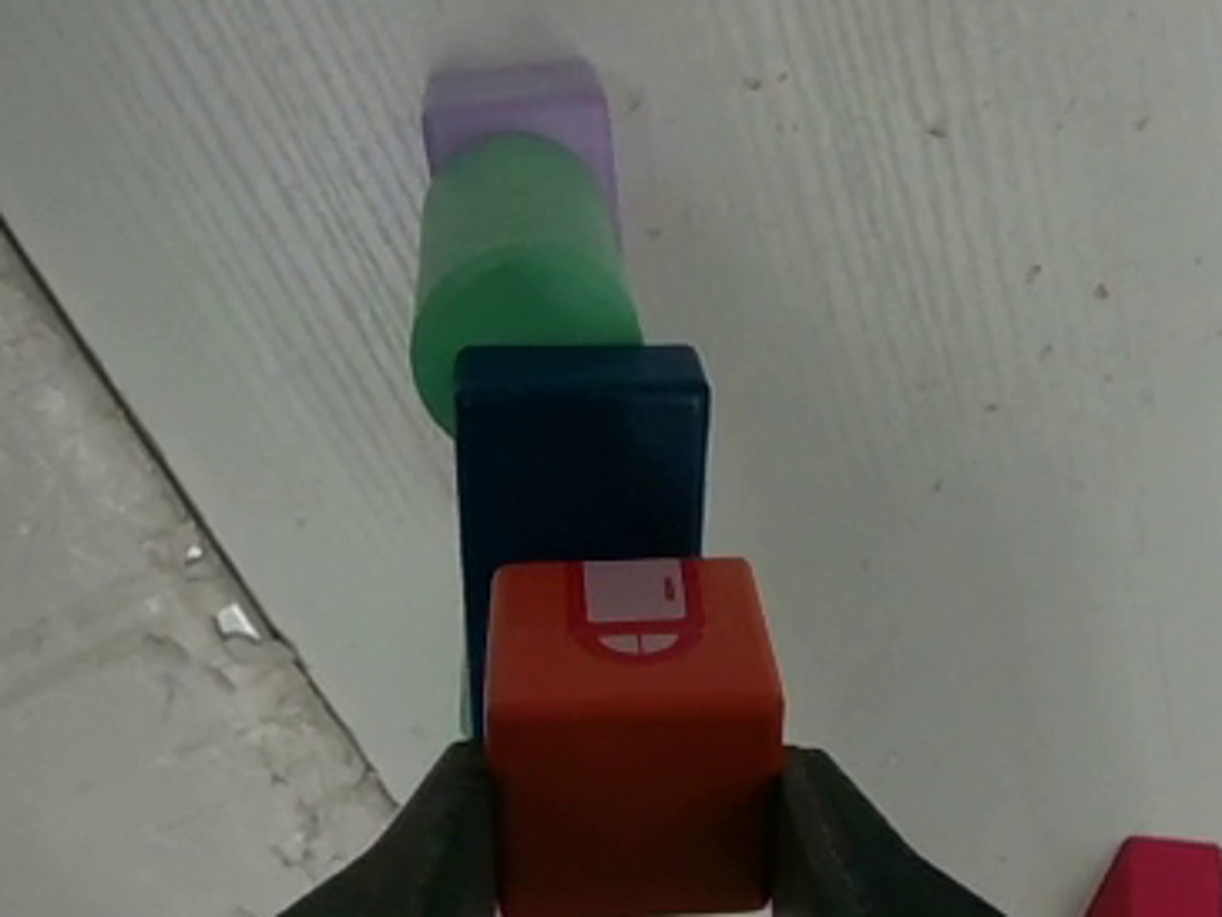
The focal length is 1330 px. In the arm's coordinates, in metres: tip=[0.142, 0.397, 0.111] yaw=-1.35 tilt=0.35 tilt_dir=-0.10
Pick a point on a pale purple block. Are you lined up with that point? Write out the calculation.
Pale purple block: pixel (535, 99)
Where the gripper would land: (648, 741)
Gap right in the image ≈ -0.007 m
Gap up in the image ≈ 0.050 m
Image right, in the arm's axes = (cos(yaw), sin(yaw)) = (cos(-1.35), sin(-1.35)) = (0.219, -0.976)
Image up, in the arm's axes = (-sin(yaw), cos(yaw)) = (0.976, 0.219)
Move = gap right * image right + gap up * image up = -0.007 * (0.219, -0.976) + 0.050 * (0.976, 0.219) = (0.047, 0.018) m
Target = tip + move = (0.142, 0.397) + (0.047, 0.018) = (0.189, 0.415) m
Length of the move = sqrt(0.047^2 + 0.018^2) = 0.050 m
Lined up (within 0.02 m)? 0.050 >= 0.02, so no
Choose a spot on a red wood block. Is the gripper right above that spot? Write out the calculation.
Red wood block: pixel (629, 670)
Where the gripper would land: (648, 741)
Gap right in the image ≈ -0.003 m
Gap up in the image ≈ 0.014 m
Image right, in the arm's axes = (cos(yaw), sin(yaw)) = (cos(-1.35), sin(-1.35)) = (0.219, -0.976)
Image up, in the arm's axes = (-sin(yaw), cos(yaw)) = (0.976, 0.219)
Move = gap right * image right + gap up * image up = -0.003 * (0.219, -0.976) + 0.014 * (0.976, 0.219) = (0.013, 0.006) m
Target = tip + move = (0.142, 0.397) + (0.013, 0.006) = (0.155, 0.403) m
Length of the move = sqrt(0.013^2 + 0.006^2) = 0.014 m
Lined up (within 0.02 m)? 0.014 < 0.02, so yes
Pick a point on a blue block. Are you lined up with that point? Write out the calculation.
Blue block: pixel (579, 441)
Where the gripper would land: (648, 741)
Gap right in the image ≈ -0.005 m
Gap up in the image ≈ 0.027 m
Image right, in the arm's axes = (cos(yaw), sin(yaw)) = (cos(-1.35), sin(-1.35)) = (0.219, -0.976)
Image up, in the arm's axes = (-sin(yaw), cos(yaw)) = (0.976, 0.219)
Move = gap right * image right + gap up * image up = -0.005 * (0.219, -0.976) + 0.027 * (0.976, 0.219) = (0.025, 0.011) m
Target = tip + move = (0.142, 0.397) + (0.025, 0.011) = (0.167, 0.408) m
Length of the move = sqrt(0.025^2 + 0.011^2) = 0.027 m
Lined up (within 0.02 m)? 0.027 >= 0.02, so no
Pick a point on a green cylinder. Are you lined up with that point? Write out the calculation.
Green cylinder: pixel (518, 243)
Where the gripper would land: (648, 741)
Gap right in the image ≈ -0.011 m
Gap up in the image ≈ 0.046 m
Image right, in the arm's axes = (cos(yaw), sin(yaw)) = (cos(-1.35), sin(-1.35)) = (0.219, -0.976)
Image up, in the arm's axes = (-sin(yaw), cos(yaw)) = (0.976, 0.219)
Move = gap right * image right + gap up * image up = -0.011 * (0.219, -0.976) + 0.046 * (0.976, 0.219) = (0.042, 0.021) m
Target = tip + move = (0.142, 0.397) + (0.042, 0.021) = (0.184, 0.418) m
Length of the move = sqrt(0.042^2 + 0.021^2) = 0.047 m
Lined up (within 0.02 m)? 0.047 >= 0.02, so no
